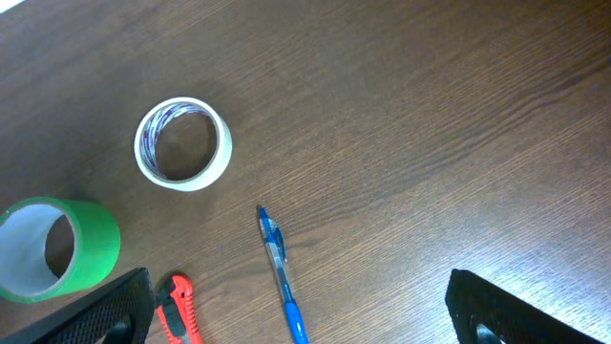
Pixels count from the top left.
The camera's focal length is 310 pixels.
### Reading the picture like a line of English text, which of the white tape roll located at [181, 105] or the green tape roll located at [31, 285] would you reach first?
the green tape roll

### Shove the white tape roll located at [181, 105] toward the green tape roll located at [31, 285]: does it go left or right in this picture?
left

